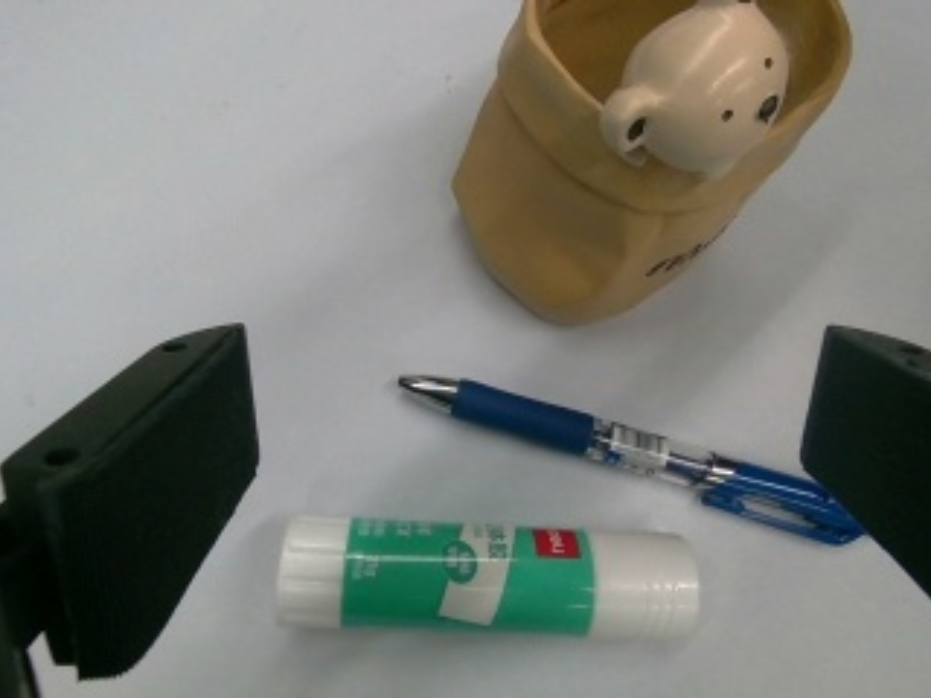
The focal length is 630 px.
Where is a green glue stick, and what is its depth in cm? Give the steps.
Pixel: (379, 574)
Endpoints: (281, 570), (696, 586)
Apparent size = sqrt((696 - 281)^2 + (586 - 570)^2) = 415 px
Real size: about 9.4 cm
Distance from the camera = focal length * real size / apparent size = 630 * 9.4 / 415 = 14.3 cm
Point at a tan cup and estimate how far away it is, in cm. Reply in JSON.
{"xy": [589, 225], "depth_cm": 14.7}
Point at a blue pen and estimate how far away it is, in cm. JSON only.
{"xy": [757, 492], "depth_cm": 17.5}
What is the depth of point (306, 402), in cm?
17.3
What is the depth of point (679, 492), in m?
0.179
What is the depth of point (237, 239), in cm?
18.6
